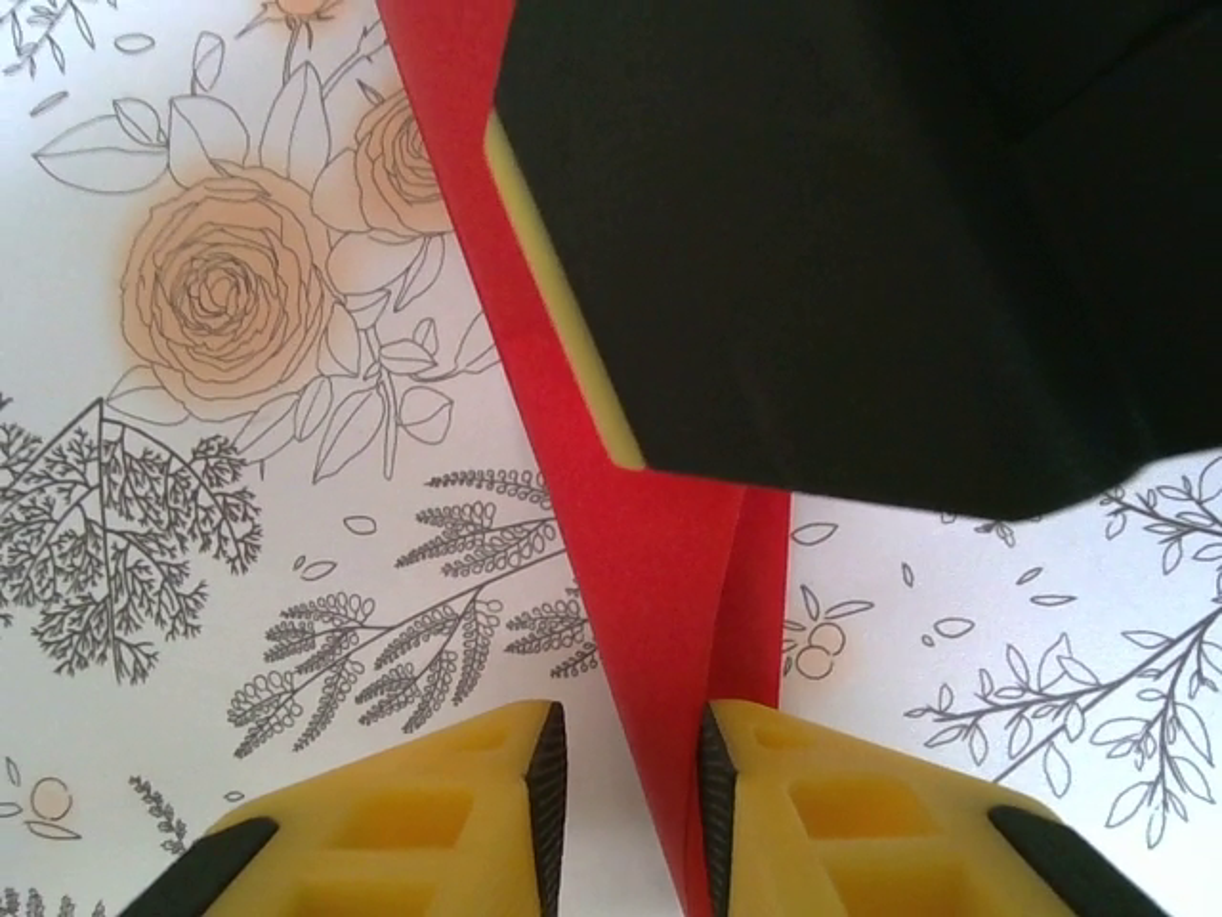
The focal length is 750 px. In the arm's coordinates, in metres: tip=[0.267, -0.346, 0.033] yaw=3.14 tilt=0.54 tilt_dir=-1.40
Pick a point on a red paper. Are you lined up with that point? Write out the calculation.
Red paper: pixel (676, 558)
Spot straight below the gripper: (638, 712)
Gap right in the picture: about 0.006 m
Gap up in the picture: about 0.021 m
Picture right, in the arm's axes = (cos(yaw), sin(yaw)) = (cos(3.14), sin(3.14)) = (-1.000, 0.002)
Picture up, in the arm's axes = (-sin(yaw), cos(yaw)) = (-0.002, -1.000)
Move = gap right * picture right + gap up * picture up = 0.006 * (-1.000, 0.002) + 0.021 * (-0.002, -1.000) = (-0.006, -0.021) m
Target = tip + move = (0.267, -0.346) + (-0.006, -0.021) = (0.261, -0.367) m
Distance to move = sqrt((-0.006)^2 + (-0.021)^2) = 0.022 m
Lined up (within 0.02 m)? 0.022 >= 0.02, so no
